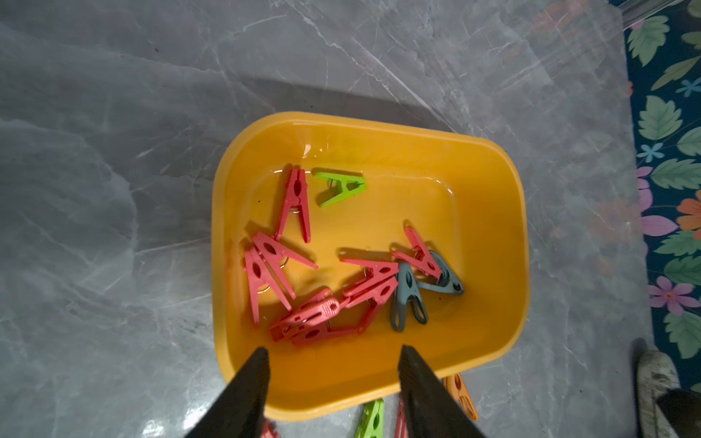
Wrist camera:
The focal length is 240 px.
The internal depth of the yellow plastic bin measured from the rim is 6.4 centimetres.
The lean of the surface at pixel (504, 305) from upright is 5°.
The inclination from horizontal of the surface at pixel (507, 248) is 84°.
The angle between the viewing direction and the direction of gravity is 24°.
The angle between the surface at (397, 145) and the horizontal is 84°.
